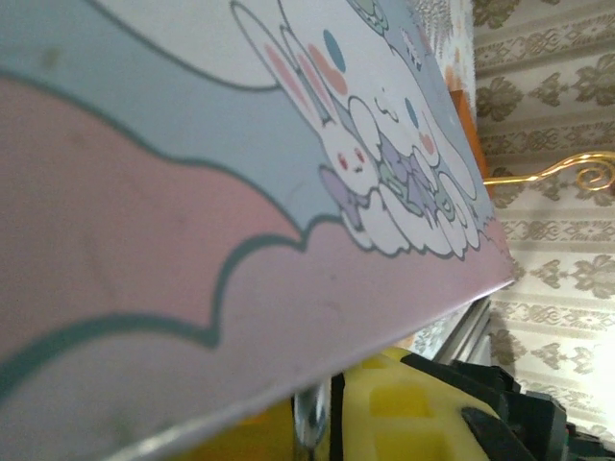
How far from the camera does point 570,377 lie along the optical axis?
1.944ft

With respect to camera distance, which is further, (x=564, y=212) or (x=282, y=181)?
(x=564, y=212)

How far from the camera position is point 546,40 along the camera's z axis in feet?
1.777

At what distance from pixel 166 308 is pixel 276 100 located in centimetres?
5.2

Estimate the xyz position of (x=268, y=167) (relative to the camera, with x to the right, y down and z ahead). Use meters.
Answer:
(-0.008, -0.012, 0.072)

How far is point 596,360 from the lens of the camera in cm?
56.8

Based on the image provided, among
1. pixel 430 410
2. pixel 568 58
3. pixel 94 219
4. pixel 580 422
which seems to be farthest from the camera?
pixel 580 422

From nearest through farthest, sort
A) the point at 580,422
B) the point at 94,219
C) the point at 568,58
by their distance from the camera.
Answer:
the point at 94,219 < the point at 568,58 < the point at 580,422

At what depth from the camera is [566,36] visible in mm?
528

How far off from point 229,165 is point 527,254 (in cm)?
65.2

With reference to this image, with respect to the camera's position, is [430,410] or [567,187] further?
[567,187]

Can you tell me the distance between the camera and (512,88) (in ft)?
1.890

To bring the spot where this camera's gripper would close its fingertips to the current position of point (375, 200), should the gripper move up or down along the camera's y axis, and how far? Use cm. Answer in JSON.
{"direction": "up", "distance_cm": 4.3}

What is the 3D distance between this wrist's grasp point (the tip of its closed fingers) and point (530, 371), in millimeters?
683

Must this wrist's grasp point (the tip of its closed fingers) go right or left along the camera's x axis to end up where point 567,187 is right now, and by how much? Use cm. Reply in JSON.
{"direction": "right", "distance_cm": 38.2}

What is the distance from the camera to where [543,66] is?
549 mm

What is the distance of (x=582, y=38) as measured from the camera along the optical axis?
1.699 feet

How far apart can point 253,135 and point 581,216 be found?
24.88 inches

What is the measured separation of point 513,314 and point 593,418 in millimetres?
192

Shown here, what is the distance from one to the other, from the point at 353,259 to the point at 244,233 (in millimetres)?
30

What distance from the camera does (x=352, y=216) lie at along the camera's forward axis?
8.8 centimetres

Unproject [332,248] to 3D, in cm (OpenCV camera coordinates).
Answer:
(0.5, 0.4, 7.9)

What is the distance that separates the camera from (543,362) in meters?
0.615

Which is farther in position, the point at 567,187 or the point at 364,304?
the point at 567,187

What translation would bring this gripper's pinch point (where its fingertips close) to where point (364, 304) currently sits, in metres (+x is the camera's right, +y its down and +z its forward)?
(0.010, -0.018, -0.013)

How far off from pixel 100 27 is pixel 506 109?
0.652 m

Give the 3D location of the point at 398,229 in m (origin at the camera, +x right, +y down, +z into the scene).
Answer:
(0.024, -0.001, 0.104)
